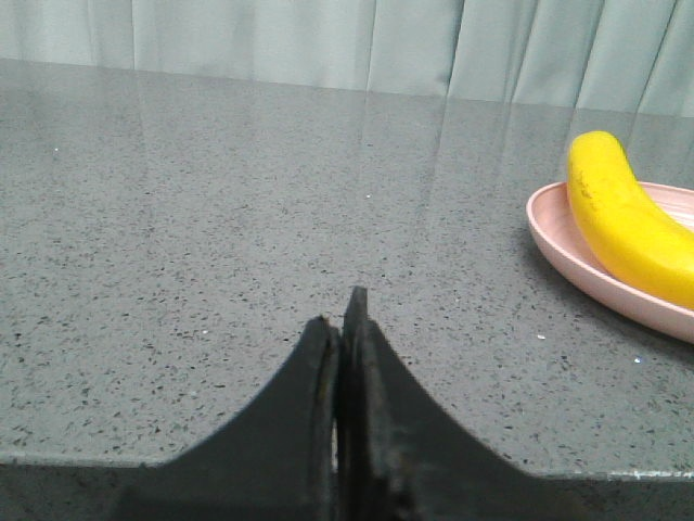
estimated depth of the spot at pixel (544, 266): 12.6 inches
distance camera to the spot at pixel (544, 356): 9.6 inches
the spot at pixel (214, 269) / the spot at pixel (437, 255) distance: 5.2 inches
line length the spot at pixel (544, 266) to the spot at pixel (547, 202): 2.3 inches
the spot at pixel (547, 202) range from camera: 14.2 inches
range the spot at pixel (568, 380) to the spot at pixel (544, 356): 0.6 inches
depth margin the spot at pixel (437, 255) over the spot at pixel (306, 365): 8.9 inches
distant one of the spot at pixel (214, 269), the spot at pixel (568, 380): The spot at pixel (214, 269)
